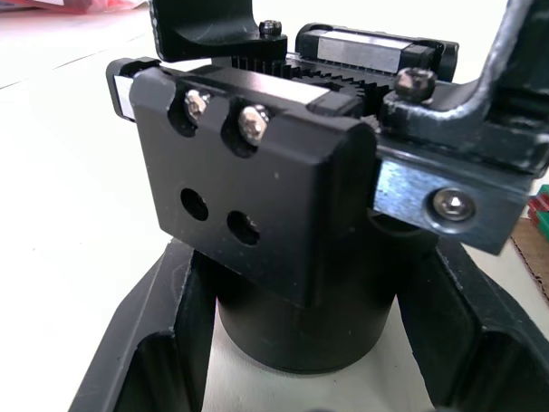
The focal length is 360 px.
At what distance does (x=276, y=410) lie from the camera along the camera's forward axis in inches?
3.35

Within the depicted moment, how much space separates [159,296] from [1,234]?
0.10 m

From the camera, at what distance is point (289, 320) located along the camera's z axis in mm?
71

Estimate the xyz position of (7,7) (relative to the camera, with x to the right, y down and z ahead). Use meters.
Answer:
(-0.251, -0.187, 0.333)

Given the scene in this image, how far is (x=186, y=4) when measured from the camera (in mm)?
71

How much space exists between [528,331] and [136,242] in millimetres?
113

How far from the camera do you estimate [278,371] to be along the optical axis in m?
0.09

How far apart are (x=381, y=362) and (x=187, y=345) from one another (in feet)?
0.19

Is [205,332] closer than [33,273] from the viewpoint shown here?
Yes

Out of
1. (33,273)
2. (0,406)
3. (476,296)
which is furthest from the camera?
(33,273)

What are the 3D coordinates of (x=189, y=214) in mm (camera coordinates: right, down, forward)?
(-15, 1, 63)

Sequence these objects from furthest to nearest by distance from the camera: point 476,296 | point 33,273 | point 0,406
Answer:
point 33,273 > point 0,406 > point 476,296

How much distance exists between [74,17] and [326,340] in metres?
0.41

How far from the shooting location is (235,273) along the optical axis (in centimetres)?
7.1

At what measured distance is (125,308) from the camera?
6.1cm

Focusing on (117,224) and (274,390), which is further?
(117,224)

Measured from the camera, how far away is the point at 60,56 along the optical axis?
270 mm

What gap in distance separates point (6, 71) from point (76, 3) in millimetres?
139

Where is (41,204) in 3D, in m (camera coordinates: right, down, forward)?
(-0.093, -0.001, 0.141)

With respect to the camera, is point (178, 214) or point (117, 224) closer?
point (178, 214)

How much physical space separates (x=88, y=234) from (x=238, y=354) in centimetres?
7.3

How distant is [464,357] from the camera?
0.198 feet

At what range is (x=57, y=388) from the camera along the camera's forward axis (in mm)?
87
